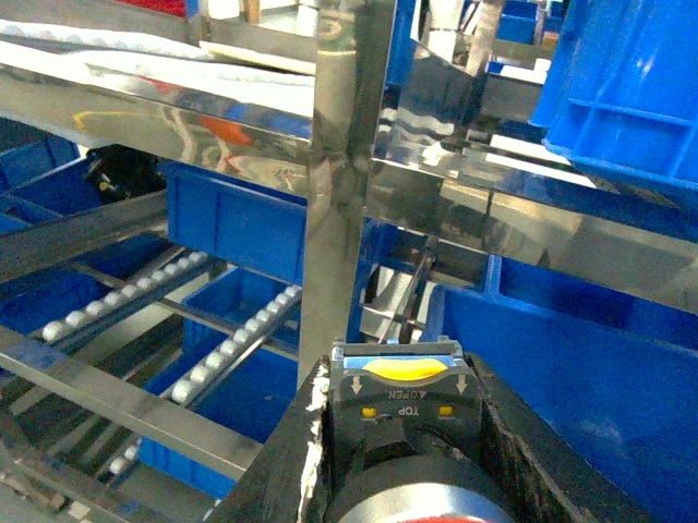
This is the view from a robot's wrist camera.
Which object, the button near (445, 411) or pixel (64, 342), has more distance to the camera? pixel (64, 342)
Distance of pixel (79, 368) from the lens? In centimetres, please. approximately 57.6 centimetres
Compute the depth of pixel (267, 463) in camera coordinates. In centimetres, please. approximately 6.7 centimetres
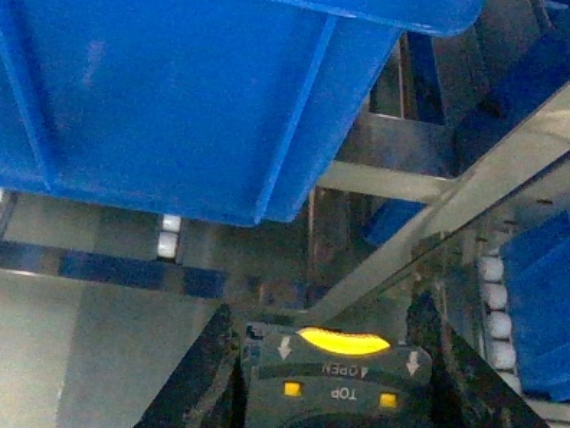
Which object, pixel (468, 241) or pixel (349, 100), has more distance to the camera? pixel (468, 241)
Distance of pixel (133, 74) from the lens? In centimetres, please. approximately 19.3 centimetres
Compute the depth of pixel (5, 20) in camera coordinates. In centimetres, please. approximately 16.7 centimetres
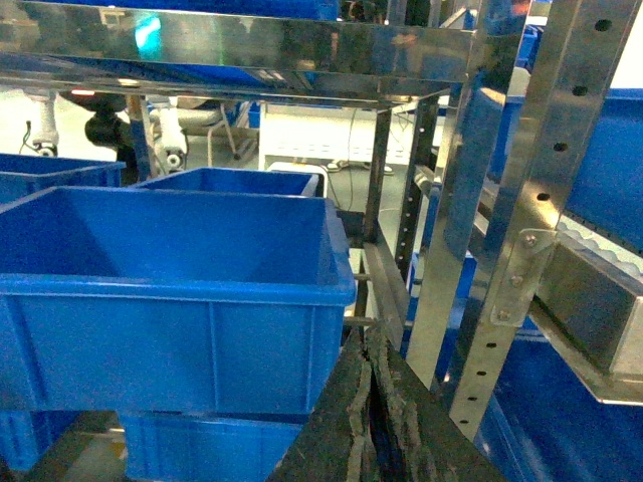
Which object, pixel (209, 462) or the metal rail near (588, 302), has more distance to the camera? pixel (209, 462)
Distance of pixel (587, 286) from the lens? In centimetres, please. approximately 35.8 centimetres
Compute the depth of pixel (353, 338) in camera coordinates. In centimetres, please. approximately 9.1 centimetres
